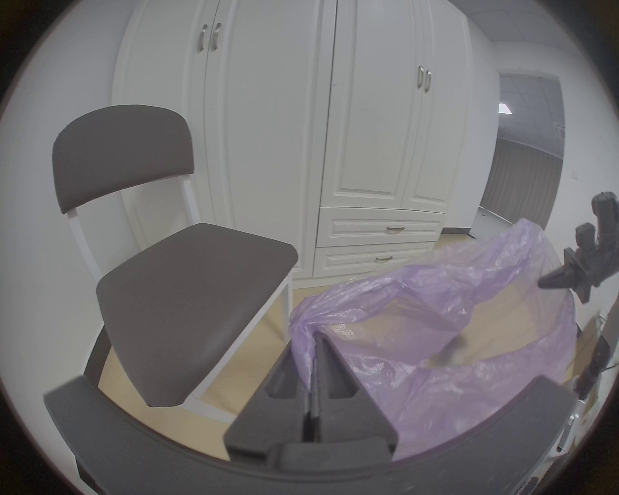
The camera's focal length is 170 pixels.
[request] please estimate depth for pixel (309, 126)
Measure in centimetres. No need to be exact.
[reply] approximately 47 centimetres
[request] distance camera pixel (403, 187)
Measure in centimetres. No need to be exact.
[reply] approximately 67 centimetres
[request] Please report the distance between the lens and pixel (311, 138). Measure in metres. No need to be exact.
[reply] approximately 0.50 metres
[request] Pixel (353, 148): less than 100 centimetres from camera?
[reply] yep
